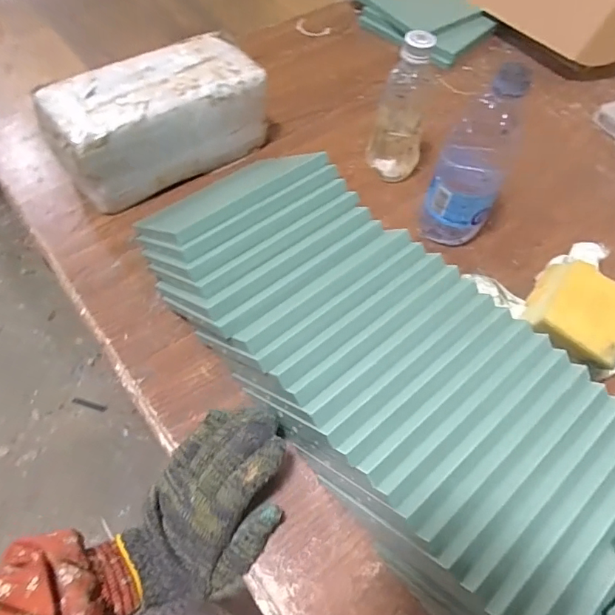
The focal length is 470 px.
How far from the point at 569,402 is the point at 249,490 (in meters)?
0.231

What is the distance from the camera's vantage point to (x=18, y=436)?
3.766 feet

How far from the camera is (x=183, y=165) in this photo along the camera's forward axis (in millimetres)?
519

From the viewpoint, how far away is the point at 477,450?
305mm

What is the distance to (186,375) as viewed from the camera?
0.426 metres

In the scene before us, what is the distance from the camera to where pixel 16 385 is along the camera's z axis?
1175 millimetres

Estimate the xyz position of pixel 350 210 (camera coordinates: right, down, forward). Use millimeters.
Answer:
(38, -87, 422)

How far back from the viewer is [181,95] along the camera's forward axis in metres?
0.466

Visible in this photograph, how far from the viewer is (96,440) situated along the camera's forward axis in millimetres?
1175

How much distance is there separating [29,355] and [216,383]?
1.003 metres

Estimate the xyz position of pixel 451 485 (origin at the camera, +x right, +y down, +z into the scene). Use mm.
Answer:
(90, 111, 292)

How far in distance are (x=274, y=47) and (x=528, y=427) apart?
0.634 meters

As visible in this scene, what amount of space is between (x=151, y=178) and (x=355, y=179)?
23.7 centimetres

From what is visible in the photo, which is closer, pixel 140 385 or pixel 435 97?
pixel 140 385

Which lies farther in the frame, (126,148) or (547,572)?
(126,148)

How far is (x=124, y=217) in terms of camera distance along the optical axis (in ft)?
1.680

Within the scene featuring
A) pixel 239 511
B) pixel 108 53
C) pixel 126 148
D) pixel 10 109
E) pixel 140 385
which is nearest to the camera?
pixel 239 511

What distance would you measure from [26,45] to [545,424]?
77.4cm

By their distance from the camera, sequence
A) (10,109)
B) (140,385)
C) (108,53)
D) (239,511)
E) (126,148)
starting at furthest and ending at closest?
1. (108,53)
2. (10,109)
3. (126,148)
4. (140,385)
5. (239,511)

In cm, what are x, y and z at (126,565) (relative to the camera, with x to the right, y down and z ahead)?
(-13.0, 18.5, 33.6)

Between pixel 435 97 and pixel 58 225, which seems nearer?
pixel 58 225

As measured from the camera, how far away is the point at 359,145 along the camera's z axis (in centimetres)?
60.9

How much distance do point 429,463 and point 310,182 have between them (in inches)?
10.59
